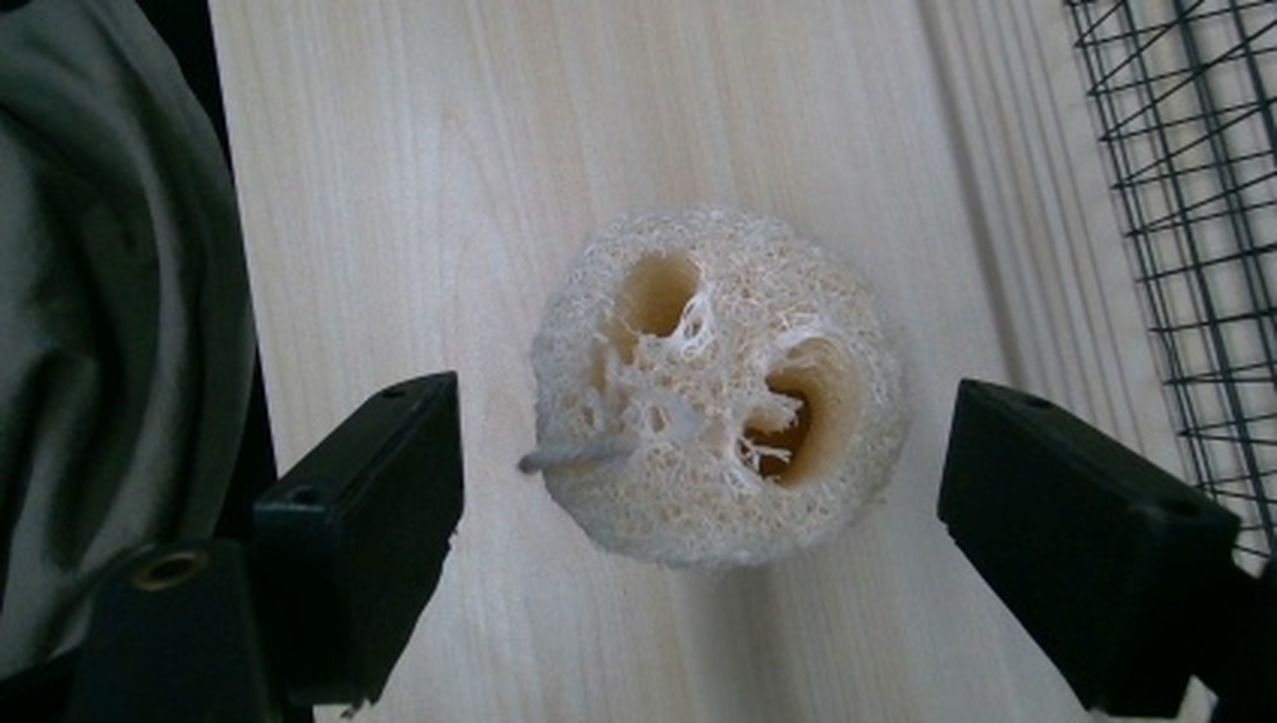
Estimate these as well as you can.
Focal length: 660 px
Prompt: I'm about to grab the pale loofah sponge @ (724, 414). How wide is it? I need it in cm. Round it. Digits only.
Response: 6

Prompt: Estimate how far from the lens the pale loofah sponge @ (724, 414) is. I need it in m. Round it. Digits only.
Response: 0.10

